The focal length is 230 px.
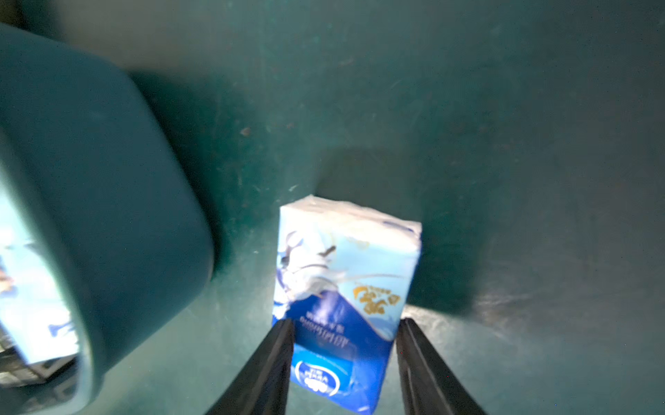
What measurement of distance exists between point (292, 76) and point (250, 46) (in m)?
0.025

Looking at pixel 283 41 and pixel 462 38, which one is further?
pixel 283 41

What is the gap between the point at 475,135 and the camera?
3.30 inches

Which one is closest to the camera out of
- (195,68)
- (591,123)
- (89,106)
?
(591,123)

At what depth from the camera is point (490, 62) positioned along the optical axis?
0.256 feet

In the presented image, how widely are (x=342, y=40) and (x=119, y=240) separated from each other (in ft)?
0.376

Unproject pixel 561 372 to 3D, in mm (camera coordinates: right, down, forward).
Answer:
(88, 61, 90)

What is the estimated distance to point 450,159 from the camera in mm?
88

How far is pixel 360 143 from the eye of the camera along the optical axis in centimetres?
9.8

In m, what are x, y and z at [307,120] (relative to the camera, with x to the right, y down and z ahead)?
(-0.012, -0.036, 0.105)

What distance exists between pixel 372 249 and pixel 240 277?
94 mm

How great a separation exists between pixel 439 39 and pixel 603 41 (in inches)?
1.79

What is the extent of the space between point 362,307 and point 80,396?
10.7cm

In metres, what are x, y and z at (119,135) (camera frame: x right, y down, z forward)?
(-0.096, -0.029, 0.103)

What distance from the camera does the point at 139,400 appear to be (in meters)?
0.216

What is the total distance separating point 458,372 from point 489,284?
0.042 meters

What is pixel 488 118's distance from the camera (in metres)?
0.081

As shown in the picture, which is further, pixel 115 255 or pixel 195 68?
pixel 195 68

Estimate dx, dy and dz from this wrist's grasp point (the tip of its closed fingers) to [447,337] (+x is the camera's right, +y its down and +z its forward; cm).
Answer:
(4.9, 0.3, 0.7)

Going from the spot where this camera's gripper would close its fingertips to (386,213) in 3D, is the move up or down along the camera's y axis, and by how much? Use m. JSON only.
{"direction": "up", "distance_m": 0.047}

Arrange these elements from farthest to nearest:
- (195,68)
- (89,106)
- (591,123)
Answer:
(195,68)
(89,106)
(591,123)

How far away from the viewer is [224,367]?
0.163 m

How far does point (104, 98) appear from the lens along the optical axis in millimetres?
104

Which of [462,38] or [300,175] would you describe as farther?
[300,175]

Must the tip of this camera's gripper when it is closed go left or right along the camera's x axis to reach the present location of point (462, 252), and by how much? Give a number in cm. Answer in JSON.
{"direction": "right", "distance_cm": 5.1}

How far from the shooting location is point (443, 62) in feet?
0.271

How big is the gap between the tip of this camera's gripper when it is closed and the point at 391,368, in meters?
0.043
